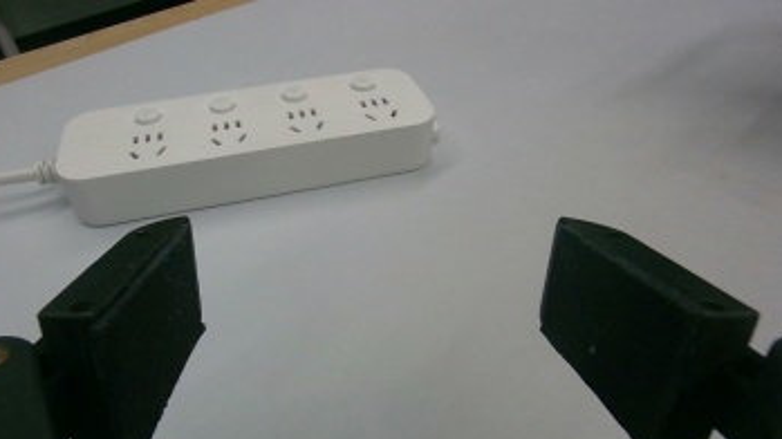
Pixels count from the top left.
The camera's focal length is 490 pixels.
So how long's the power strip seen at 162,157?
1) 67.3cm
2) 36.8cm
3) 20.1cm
3

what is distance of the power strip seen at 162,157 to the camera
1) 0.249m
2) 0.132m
1

